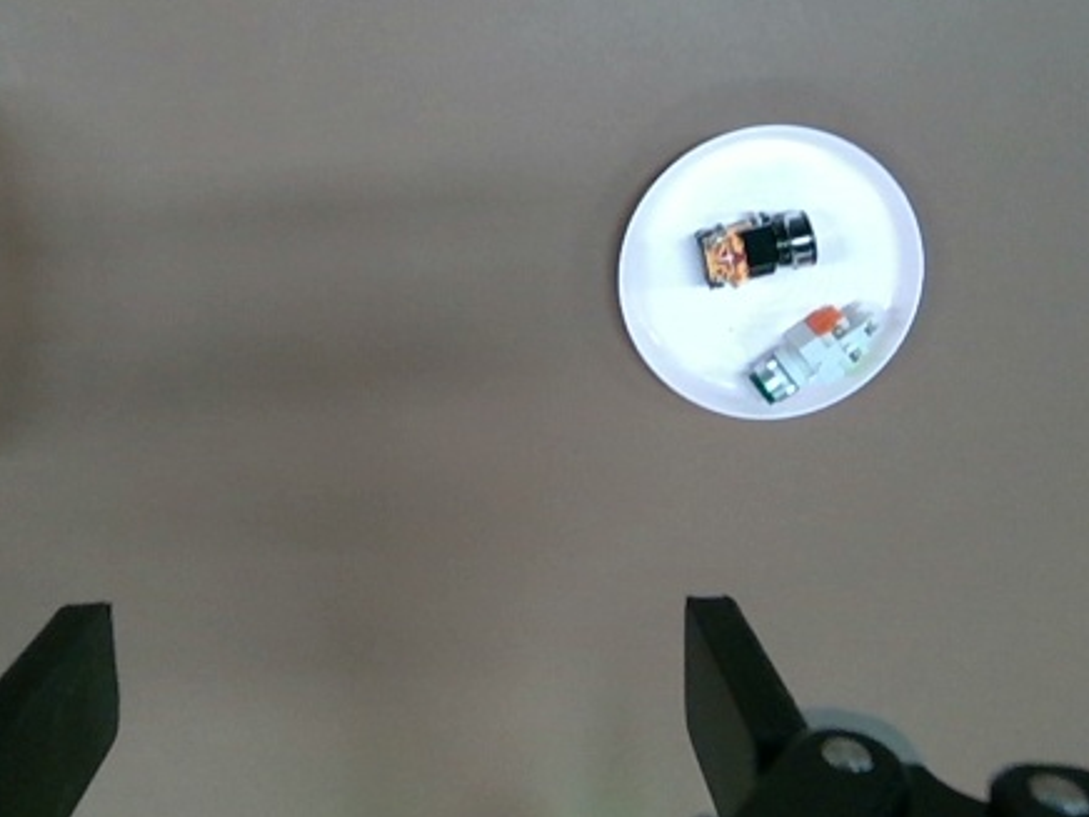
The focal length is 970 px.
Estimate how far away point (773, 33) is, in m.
0.585
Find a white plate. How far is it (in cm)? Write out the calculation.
Position in the image: (698, 336)
Endpoints: (620, 272), (922, 272)
Apparent size = 922 - 620 = 302 px
Real size ≈ 18.5 cm
Distance from the camera = focal length × real size / apparent size = 970 × 18.5 / 302 = 59.4 cm
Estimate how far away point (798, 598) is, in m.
0.654
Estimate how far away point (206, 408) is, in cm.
66.1
